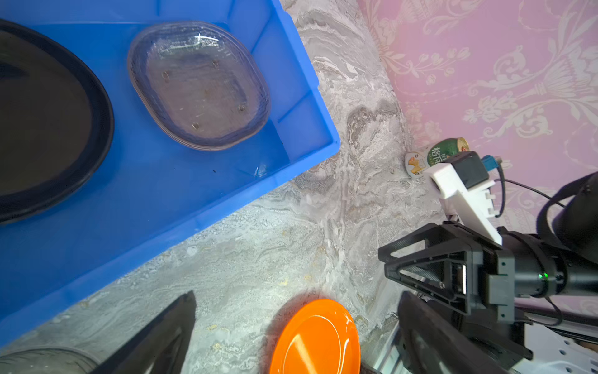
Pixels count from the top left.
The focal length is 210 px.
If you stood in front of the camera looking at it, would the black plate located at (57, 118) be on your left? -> no
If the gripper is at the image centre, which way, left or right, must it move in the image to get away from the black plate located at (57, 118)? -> right
